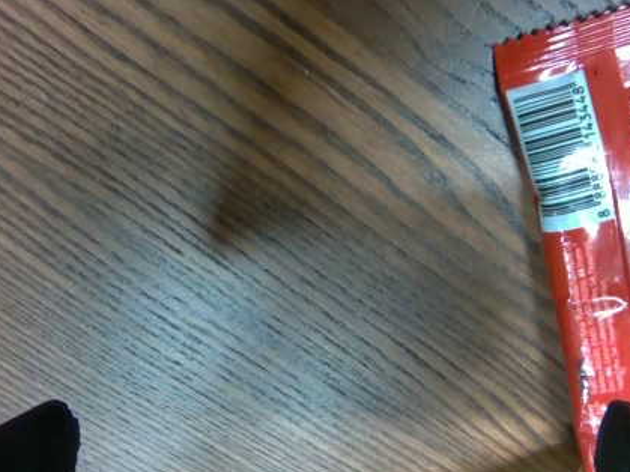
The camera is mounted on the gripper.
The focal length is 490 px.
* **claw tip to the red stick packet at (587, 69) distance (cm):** 9
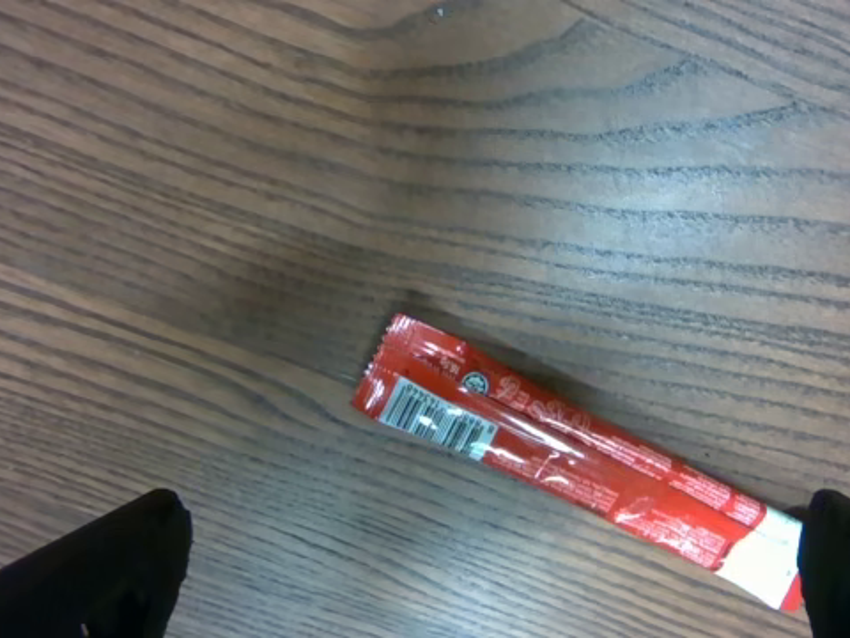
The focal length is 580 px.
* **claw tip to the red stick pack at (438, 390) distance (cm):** 8
